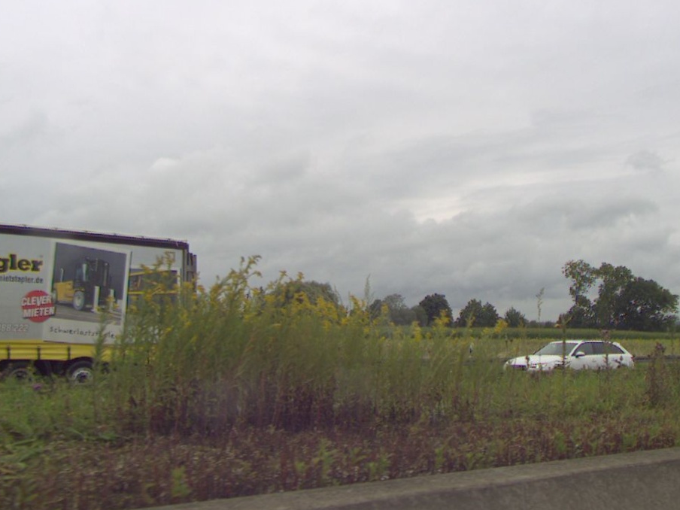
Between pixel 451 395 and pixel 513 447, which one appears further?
pixel 451 395

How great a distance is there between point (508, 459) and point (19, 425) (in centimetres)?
238

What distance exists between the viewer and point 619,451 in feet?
10.4

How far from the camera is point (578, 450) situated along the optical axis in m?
3.35

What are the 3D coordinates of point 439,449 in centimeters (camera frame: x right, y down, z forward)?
(46, 86, 338)

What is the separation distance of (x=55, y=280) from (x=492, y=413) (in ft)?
47.5

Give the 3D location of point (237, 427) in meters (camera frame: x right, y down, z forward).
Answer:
(-0.53, 0.86, 3.76)

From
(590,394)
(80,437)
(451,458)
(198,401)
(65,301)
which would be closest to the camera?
(451,458)

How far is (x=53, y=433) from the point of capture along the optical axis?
11.1 feet

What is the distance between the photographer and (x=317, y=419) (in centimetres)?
409

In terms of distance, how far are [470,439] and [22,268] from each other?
1552 cm

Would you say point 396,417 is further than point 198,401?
Yes

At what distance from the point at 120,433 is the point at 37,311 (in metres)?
14.4

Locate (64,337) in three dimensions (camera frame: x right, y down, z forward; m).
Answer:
(-6.48, 1.85, 17.09)

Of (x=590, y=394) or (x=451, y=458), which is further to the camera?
(x=590, y=394)

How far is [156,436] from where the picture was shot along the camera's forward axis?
3403 millimetres

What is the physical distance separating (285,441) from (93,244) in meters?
15.3

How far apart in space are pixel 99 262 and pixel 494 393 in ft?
47.7

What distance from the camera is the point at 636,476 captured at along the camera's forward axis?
3.03 metres

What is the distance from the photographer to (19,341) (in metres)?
16.5

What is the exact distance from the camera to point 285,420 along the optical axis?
404cm

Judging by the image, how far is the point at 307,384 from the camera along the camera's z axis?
4.13m

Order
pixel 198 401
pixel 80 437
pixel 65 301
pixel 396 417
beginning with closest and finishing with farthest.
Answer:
pixel 80 437 < pixel 198 401 < pixel 396 417 < pixel 65 301
